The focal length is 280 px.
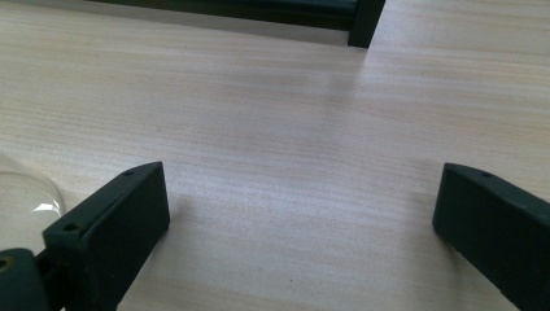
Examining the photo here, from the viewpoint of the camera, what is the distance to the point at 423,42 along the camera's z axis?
14.1cm

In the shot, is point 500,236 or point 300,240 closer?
point 500,236

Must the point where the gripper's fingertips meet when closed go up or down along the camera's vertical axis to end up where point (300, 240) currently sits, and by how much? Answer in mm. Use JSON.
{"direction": "down", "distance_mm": 24}

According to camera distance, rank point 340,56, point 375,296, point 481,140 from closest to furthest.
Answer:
point 375,296 < point 481,140 < point 340,56

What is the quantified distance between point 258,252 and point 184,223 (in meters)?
0.029

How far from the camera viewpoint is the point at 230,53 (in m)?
0.137

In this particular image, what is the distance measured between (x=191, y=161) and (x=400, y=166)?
0.271 ft

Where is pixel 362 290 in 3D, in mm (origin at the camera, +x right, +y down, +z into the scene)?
(29, 45, 92)

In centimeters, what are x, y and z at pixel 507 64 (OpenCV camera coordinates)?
(11.2, -4.4, 13.4)

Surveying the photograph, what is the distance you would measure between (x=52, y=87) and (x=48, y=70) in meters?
0.011

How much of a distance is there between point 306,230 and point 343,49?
8.9cm

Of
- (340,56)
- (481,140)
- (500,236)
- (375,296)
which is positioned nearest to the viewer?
(500,236)

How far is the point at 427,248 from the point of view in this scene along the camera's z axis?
98 millimetres

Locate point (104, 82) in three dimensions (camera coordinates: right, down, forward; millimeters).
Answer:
(-79, -34, 129)

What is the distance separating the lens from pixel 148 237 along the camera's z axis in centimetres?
7.6

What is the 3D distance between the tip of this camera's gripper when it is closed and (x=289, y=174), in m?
0.004

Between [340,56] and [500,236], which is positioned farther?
[340,56]

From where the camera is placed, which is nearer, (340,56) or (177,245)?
(177,245)

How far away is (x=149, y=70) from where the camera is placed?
132mm

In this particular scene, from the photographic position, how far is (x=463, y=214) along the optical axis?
0.250ft

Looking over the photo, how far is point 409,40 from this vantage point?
14.1 centimetres

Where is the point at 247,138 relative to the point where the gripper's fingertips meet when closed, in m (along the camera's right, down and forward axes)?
(-0.020, -0.014, 0.004)

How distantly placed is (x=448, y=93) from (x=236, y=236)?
4.38 inches

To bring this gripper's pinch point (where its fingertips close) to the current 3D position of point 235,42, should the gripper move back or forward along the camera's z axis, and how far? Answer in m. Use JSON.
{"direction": "forward", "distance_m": 0.027}

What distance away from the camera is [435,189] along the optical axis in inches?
4.23

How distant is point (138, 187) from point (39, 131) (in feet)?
0.267

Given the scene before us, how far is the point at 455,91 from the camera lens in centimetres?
12.7
